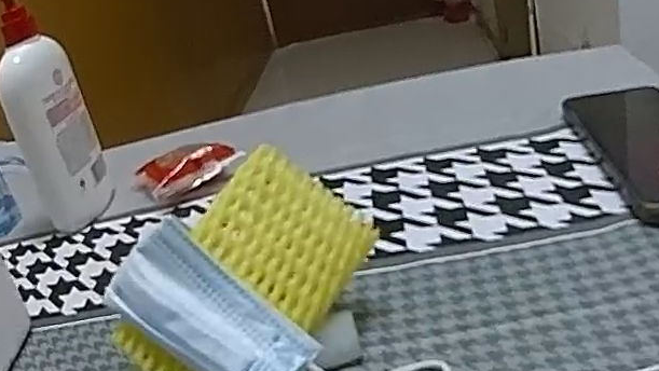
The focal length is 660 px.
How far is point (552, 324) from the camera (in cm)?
28.1
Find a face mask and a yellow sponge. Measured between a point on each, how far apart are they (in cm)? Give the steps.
Face mask: pixel (173, 292), depth ≈ 25.7 cm
Yellow sponge: pixel (275, 229), depth ≈ 28.0 cm
Difference across the image ≈ 4.7 cm
Depth difference = 28.0 − 25.7 = 2.3 cm
Distance = √(difference across the image² + depth difference²) = √(4.7² + 2.3²) = 5.2 cm
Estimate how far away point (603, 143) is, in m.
0.387
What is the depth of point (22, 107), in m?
0.407
